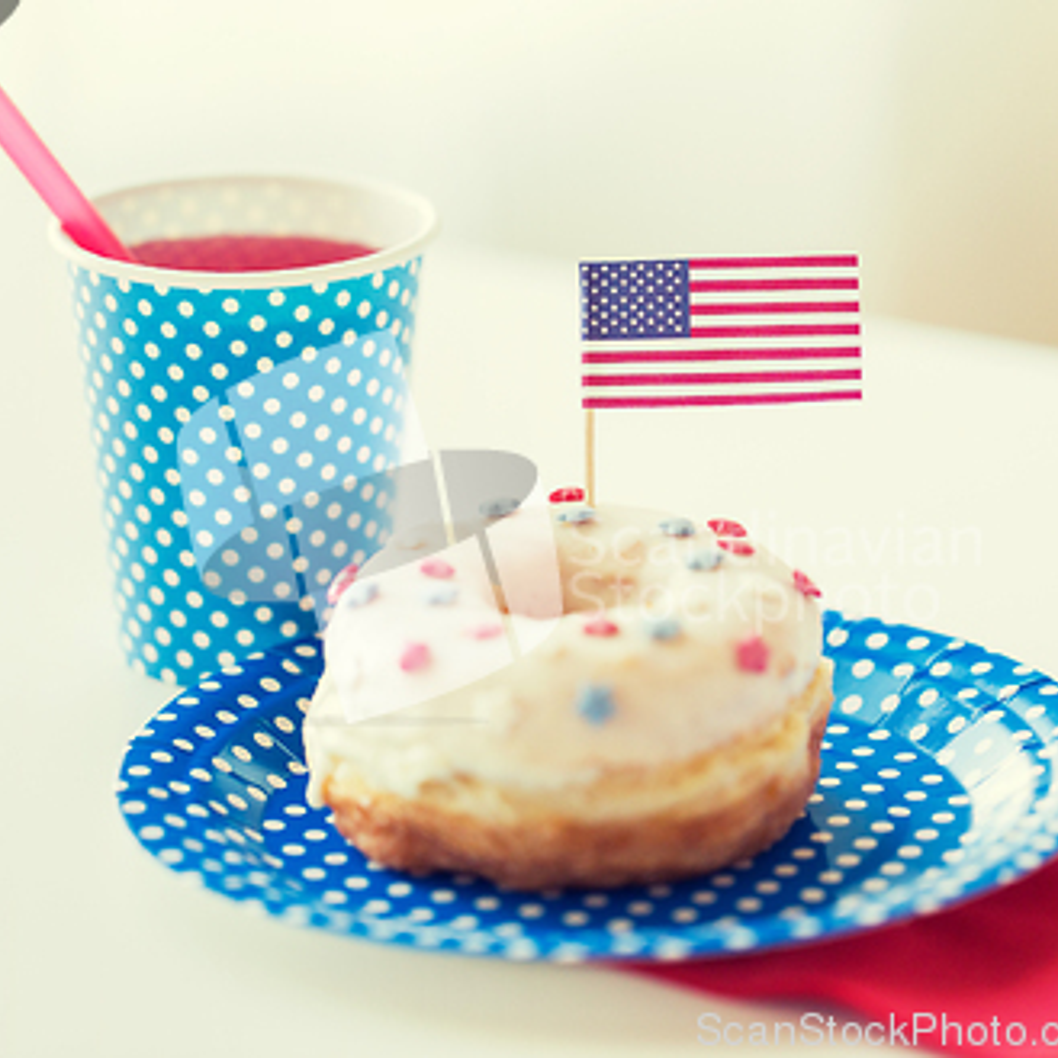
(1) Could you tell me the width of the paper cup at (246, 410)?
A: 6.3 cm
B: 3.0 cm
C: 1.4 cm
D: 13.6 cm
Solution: A
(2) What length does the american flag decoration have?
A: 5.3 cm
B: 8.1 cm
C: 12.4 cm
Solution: A
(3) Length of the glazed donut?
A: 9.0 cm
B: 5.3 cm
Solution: A
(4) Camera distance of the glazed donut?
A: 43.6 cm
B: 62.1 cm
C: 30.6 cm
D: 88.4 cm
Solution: A
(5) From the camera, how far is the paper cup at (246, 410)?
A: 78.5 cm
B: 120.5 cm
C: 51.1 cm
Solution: C
